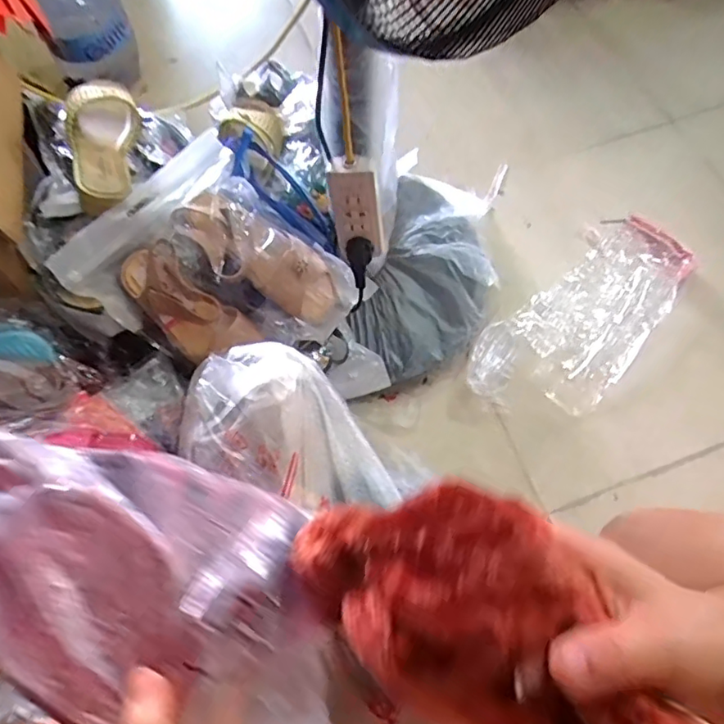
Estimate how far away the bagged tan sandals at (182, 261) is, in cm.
79.5
